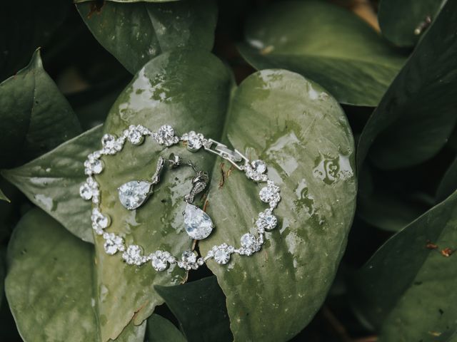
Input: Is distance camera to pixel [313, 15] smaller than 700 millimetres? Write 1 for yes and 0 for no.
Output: 1
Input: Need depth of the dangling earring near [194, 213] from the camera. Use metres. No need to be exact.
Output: 0.27 metres.
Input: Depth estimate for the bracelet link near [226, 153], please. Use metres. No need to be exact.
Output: 0.28 metres.
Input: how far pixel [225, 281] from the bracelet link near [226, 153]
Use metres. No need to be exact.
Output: 0.05 metres.
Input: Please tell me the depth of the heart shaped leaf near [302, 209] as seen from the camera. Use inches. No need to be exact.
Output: 11 inches.
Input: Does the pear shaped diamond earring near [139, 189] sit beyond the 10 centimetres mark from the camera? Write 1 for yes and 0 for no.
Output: 1
